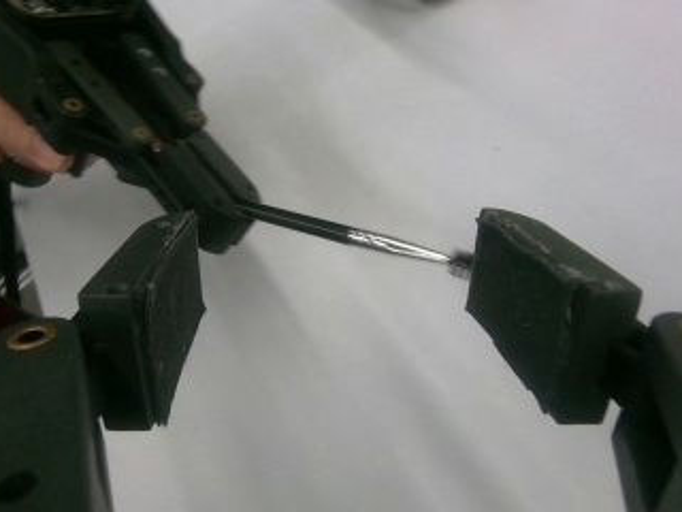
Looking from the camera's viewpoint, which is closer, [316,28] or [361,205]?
[361,205]

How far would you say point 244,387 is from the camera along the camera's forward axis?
21.8 cm

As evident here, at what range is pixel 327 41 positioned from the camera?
11.98 inches

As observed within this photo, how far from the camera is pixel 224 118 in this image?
11.89 inches

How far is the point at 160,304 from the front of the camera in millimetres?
77

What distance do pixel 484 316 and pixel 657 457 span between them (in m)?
0.040

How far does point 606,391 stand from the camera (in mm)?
78

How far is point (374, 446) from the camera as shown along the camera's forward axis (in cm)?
19.1

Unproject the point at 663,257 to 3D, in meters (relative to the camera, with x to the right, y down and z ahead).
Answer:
(0.127, 0.000, 0.192)

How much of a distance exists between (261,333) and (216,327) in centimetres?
2.7

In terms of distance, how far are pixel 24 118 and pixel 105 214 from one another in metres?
0.153

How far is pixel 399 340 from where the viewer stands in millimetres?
207

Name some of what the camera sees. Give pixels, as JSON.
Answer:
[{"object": "brush", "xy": [333, 229]}]

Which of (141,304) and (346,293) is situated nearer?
(141,304)

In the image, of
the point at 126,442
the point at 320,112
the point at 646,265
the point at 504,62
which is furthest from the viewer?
the point at 320,112

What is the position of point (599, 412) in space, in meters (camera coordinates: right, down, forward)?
(0.043, 0.026, 0.080)

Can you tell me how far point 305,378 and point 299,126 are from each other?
15.1 cm

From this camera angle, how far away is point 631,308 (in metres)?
0.074
